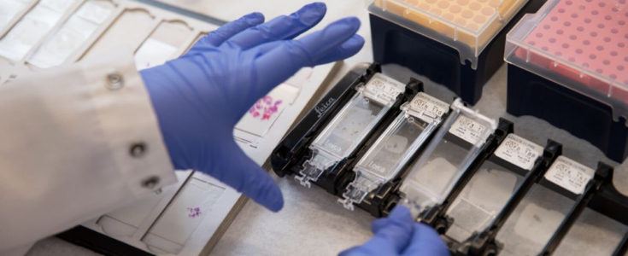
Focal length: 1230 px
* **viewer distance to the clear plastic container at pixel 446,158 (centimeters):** 70.6
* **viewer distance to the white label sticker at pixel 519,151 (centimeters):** 68.8
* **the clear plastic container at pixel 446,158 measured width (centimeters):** 2.5
